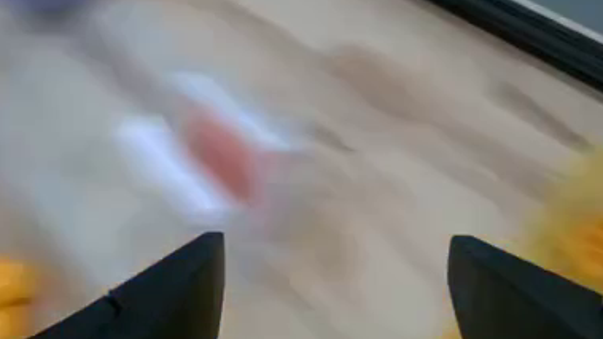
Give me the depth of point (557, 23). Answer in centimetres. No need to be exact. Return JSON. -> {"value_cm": 36}
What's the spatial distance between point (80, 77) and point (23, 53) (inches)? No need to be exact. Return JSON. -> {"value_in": 3}
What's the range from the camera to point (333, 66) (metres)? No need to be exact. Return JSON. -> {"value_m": 0.40}
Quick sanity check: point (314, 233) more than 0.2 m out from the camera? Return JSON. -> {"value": true}
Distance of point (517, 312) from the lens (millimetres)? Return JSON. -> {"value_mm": 80}
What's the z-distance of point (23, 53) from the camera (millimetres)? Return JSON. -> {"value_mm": 454}
